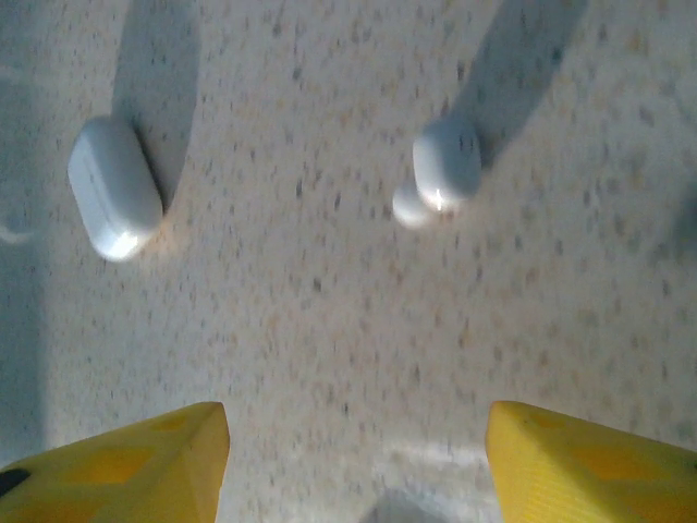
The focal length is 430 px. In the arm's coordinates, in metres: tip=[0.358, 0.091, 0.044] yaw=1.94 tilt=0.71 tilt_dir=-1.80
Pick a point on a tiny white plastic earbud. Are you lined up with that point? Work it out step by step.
Tiny white plastic earbud: at (444, 172)
Spot straight below the gripper: (424, 380)
Gap right in the picture ≈ 0.013 m
Gap up in the picture ≈ 0.055 m
Picture right, in the arm's axes = (cos(yaw), sin(yaw)) = (cos(1.94), sin(1.94)) = (-0.361, 0.933)
Picture up, in the arm's axes = (-sin(yaw), cos(yaw)) = (-0.933, -0.361)
Move = gap right × picture right + gap up × picture up = 0.013 × (-0.361, 0.933) + 0.055 × (-0.933, -0.361) = (-0.056, -0.008) m
Target = tip + move = (0.358, 0.091) + (-0.056, -0.008) = (0.302, 0.083) m
Length of the move = √((-0.056)² + (-0.008)²) = 0.057 m
Lined up (within 0.02 m)? 0.057 ≥ 0.02, so no
